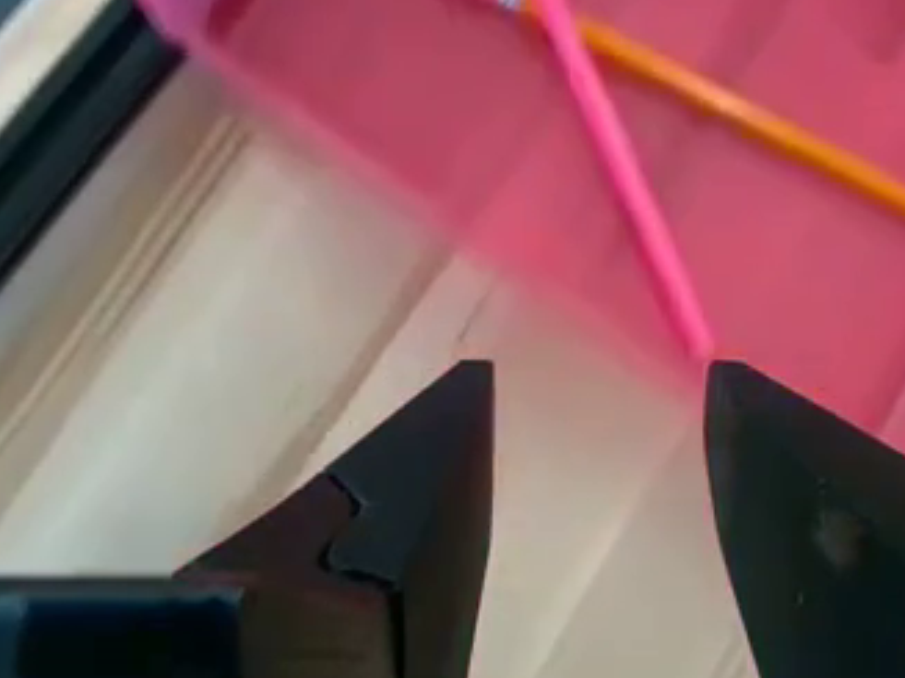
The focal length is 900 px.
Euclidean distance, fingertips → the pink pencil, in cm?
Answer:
17.8
